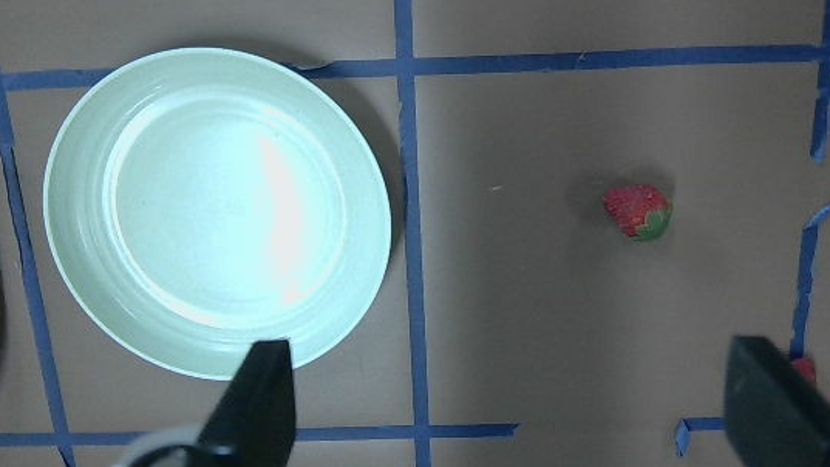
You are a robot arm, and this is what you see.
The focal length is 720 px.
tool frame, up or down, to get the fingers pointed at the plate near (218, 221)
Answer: down
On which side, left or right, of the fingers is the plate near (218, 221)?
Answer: left
